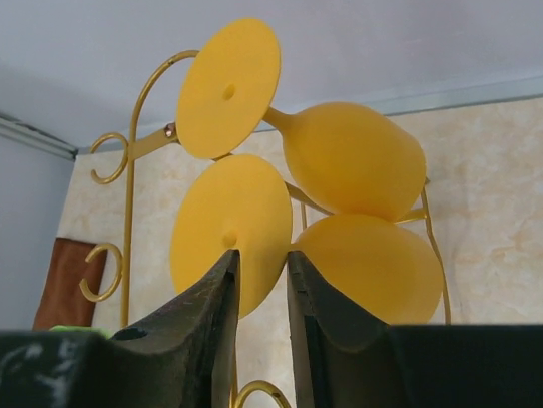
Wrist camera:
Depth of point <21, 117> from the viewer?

32.8 inches from the camera.

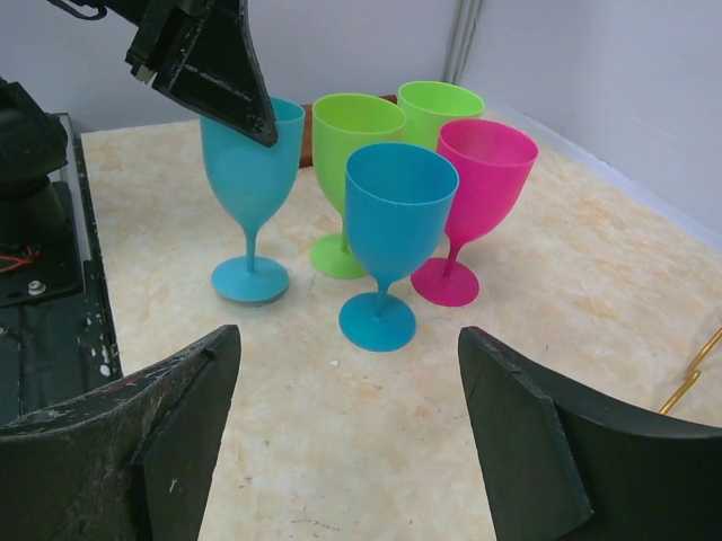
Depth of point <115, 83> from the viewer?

26.3 inches from the camera.

